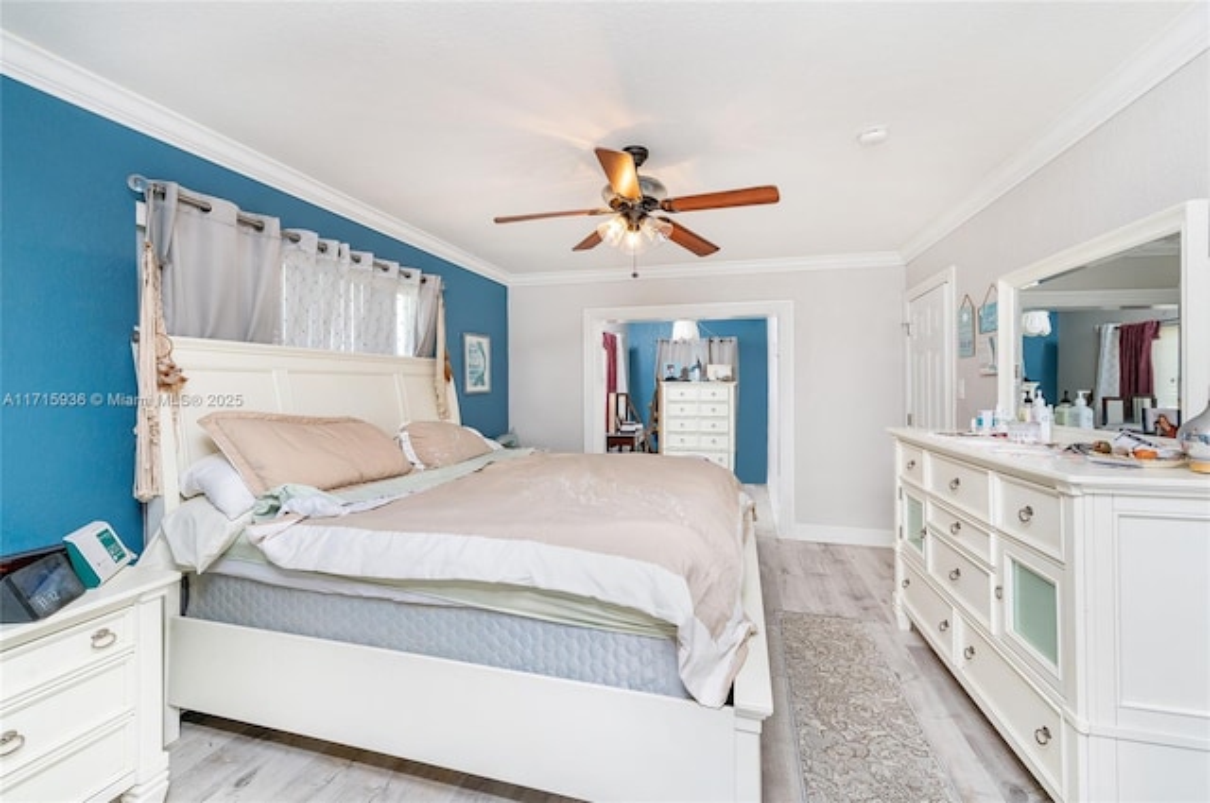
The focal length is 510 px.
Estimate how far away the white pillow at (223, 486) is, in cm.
183.8
